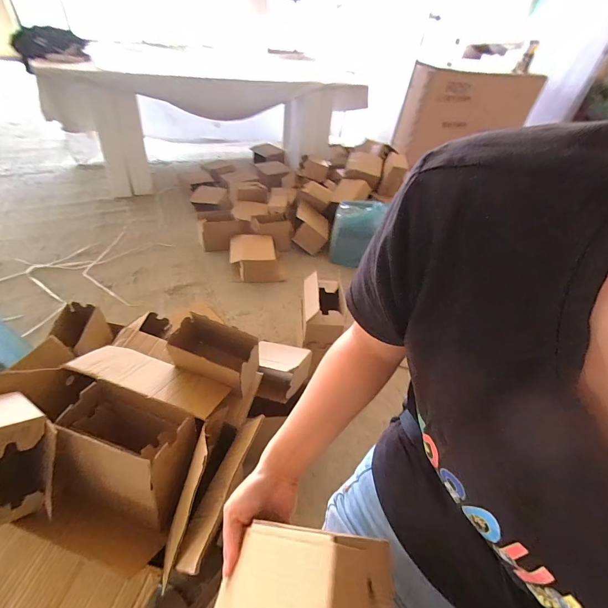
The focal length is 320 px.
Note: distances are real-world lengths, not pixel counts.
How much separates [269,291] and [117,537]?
1.13 metres

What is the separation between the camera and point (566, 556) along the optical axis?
20.0 cm

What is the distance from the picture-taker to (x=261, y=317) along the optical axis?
57.49 inches

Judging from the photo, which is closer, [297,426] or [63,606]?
[297,426]

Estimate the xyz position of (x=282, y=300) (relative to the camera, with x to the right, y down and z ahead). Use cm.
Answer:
(-10.5, -1.5, 154.7)

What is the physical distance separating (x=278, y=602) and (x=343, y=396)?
0.20 metres

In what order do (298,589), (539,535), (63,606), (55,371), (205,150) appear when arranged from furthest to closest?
1. (205,150)
2. (55,371)
3. (63,606)
4. (298,589)
5. (539,535)

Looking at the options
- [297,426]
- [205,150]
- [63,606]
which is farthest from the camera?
[205,150]

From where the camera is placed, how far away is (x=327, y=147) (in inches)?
97.06

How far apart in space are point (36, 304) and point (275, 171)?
5.637 feet

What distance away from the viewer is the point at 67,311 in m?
0.96

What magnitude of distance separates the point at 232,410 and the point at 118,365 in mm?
273

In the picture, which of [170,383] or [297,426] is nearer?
[297,426]

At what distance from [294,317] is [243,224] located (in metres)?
0.63

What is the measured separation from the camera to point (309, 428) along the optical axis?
0.39 metres

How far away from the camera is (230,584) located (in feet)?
1.06

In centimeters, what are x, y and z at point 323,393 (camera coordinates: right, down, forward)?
(2.4, 11.1, 39.8)

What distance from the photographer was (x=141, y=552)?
1.883 ft

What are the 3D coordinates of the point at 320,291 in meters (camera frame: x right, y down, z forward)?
(0.061, -0.045, 1.165)

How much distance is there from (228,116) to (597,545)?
2523 mm

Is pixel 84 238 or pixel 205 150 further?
pixel 205 150

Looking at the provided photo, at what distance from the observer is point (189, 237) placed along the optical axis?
1.79 m

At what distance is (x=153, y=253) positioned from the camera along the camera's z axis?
165.5 cm
